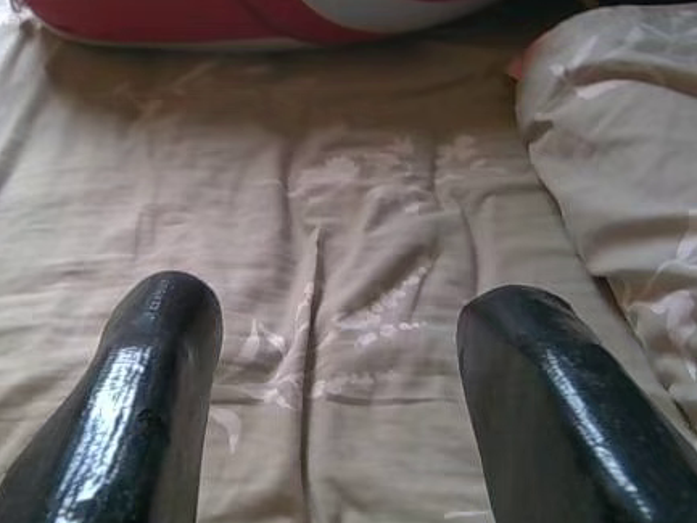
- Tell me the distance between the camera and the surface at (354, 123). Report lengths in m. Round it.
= 0.65
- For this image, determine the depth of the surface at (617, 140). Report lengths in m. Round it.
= 0.51
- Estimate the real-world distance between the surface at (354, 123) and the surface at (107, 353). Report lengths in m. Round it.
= 0.59
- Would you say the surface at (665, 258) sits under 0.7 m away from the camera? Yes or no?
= Yes.
